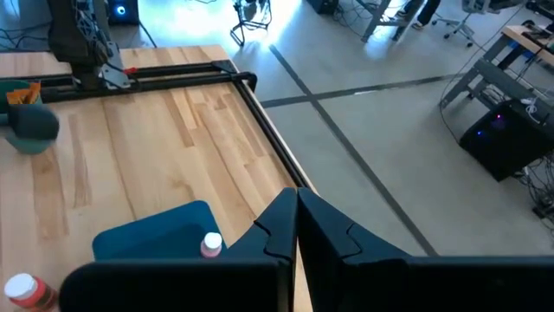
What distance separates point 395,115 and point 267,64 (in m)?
1.256

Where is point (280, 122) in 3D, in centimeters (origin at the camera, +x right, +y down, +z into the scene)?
(3.3, -23.3, 209.6)

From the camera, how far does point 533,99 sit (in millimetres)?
2291

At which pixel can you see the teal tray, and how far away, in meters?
[148,234], 0.497 meters

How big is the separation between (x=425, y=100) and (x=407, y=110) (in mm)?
388

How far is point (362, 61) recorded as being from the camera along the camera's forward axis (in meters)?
3.060

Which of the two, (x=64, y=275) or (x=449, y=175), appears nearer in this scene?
(x=64, y=275)

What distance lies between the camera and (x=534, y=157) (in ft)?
7.067

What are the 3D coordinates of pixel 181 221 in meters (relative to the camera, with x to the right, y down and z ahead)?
(-0.175, 0.125, 0.522)

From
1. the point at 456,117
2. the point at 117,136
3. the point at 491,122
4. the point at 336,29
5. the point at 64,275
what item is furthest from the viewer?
the point at 336,29

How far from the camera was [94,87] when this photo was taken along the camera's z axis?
658 millimetres

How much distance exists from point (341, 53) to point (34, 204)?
3.033 metres

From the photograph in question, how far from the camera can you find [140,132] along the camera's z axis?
0.646 m

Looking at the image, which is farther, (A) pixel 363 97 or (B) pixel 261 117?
(A) pixel 363 97

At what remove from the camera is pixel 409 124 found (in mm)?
2561

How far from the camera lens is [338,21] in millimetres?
3539

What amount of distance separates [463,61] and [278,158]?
4256 mm

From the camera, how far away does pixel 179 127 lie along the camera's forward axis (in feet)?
2.254
